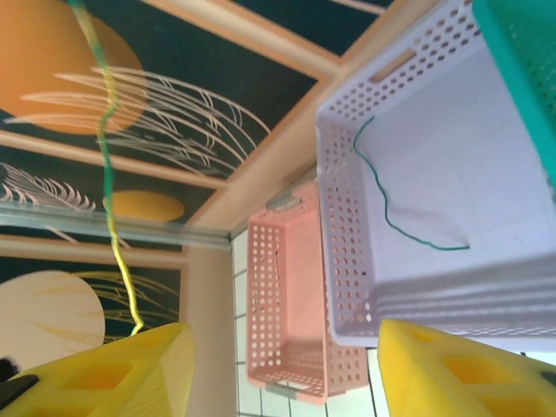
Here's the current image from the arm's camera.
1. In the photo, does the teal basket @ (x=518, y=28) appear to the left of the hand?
no
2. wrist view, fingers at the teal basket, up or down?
up
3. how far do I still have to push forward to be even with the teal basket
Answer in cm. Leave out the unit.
25.9
